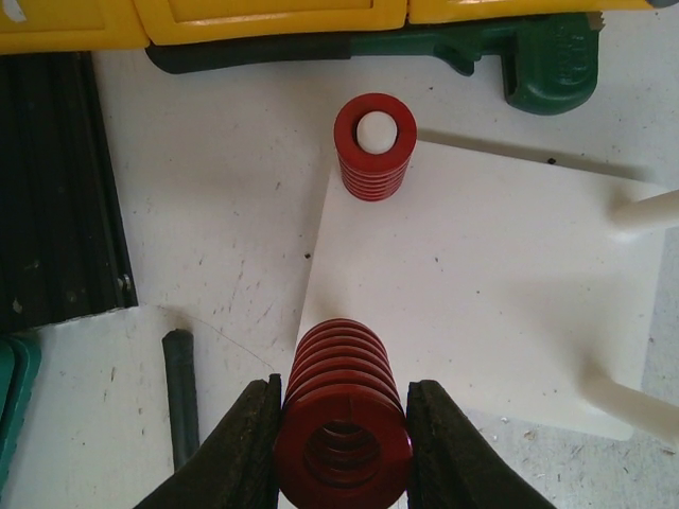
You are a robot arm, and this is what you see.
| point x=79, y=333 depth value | 21.2 centimeters. |
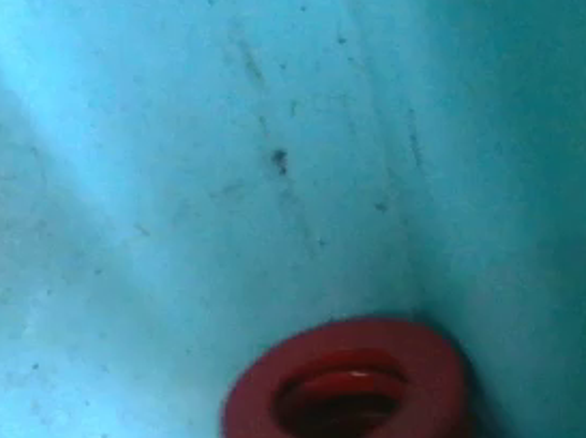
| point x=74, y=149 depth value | 9.5 centimeters. |
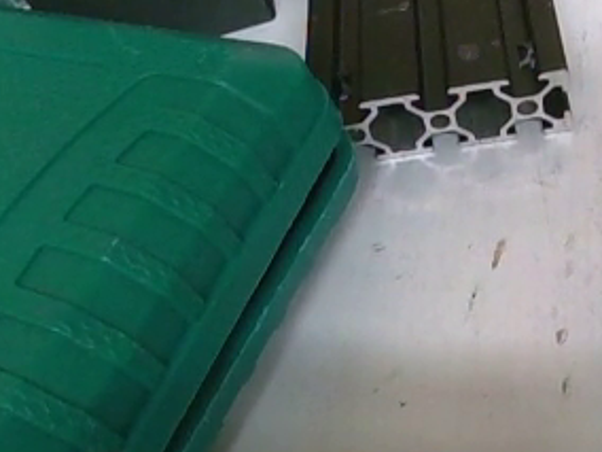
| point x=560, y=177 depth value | 17.8 centimeters. |
